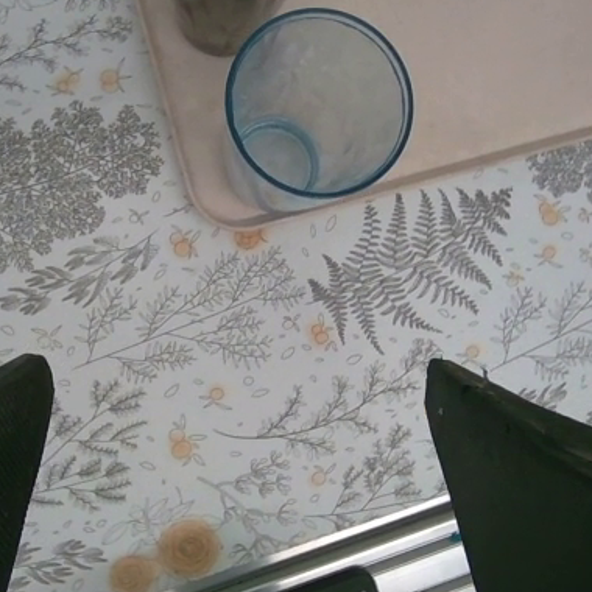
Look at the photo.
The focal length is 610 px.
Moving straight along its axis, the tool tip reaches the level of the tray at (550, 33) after 0.331 m.
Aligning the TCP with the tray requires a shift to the right.
